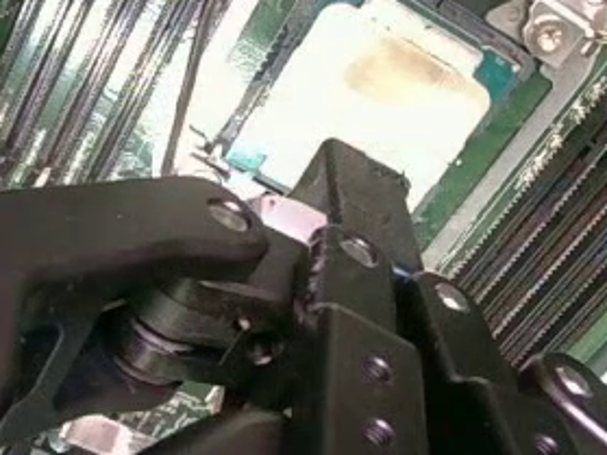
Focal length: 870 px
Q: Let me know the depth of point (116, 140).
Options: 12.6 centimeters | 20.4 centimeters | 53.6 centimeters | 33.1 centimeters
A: 20.4 centimeters
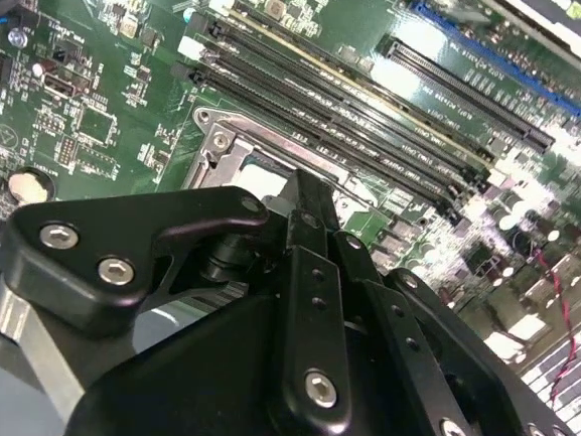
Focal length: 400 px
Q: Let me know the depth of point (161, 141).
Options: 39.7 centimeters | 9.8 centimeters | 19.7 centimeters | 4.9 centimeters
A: 19.7 centimeters
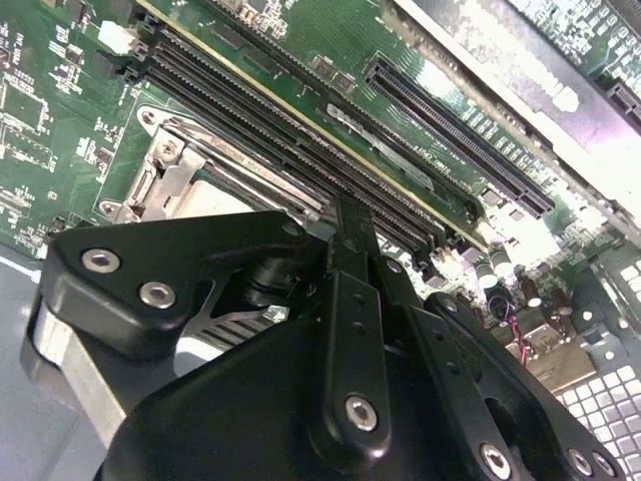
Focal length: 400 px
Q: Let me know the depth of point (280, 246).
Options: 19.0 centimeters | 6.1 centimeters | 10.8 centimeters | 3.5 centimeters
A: 10.8 centimeters
